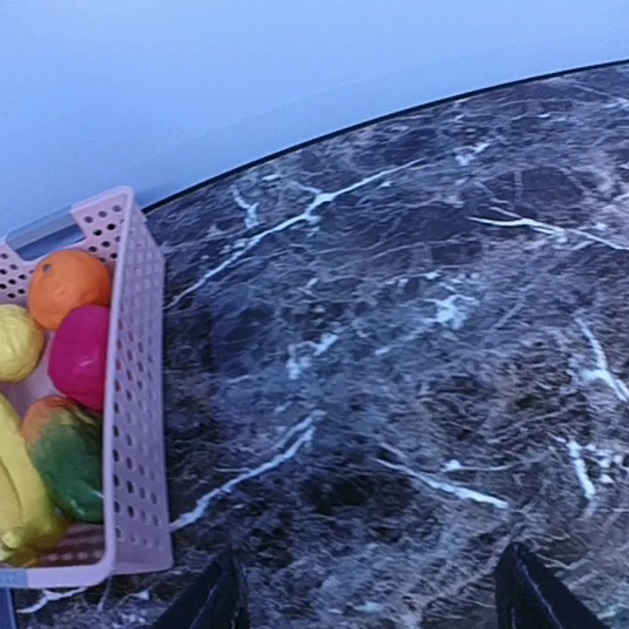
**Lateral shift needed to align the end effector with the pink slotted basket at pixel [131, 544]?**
0.130 m to the left

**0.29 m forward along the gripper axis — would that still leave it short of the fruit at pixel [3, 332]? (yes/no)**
no

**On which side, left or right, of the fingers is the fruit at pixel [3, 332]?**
left

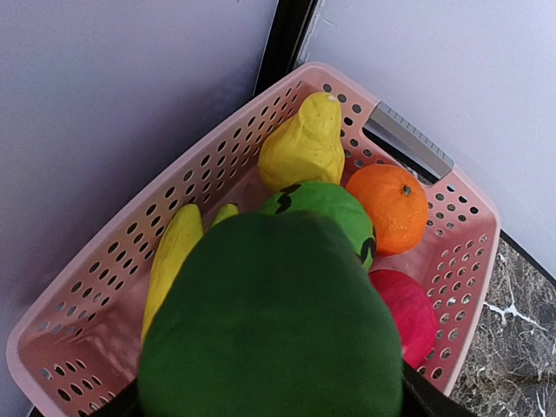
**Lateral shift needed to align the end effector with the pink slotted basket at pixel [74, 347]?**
0.133 m to the left

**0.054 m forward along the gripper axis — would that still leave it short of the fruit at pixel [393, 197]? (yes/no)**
yes

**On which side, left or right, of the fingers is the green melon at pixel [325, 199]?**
right

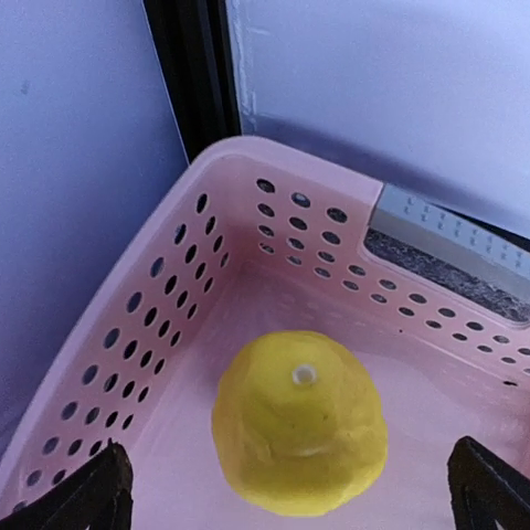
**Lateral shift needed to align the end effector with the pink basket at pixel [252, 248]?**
0.019 m to the left

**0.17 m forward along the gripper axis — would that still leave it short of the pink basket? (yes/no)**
no

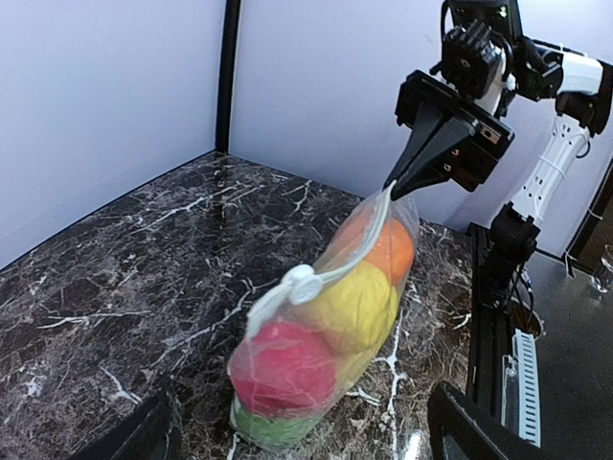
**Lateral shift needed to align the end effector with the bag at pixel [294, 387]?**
0.005 m to the left

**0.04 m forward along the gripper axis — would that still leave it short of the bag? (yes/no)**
yes

